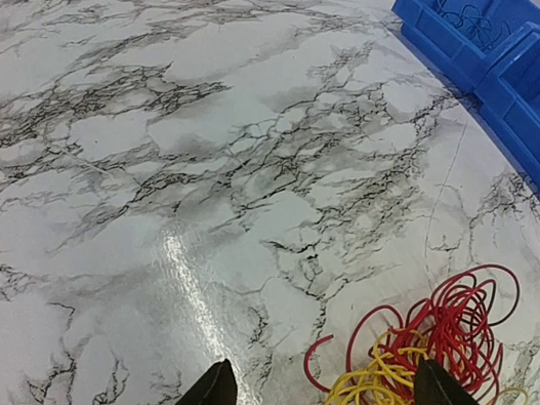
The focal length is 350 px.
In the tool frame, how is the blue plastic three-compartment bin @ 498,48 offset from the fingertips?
18.1 centimetres right, 10.3 centimetres up, 27.8 centimetres forward

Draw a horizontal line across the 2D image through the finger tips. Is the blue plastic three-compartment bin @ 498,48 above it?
yes

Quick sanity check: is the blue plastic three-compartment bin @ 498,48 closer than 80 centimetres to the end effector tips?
yes

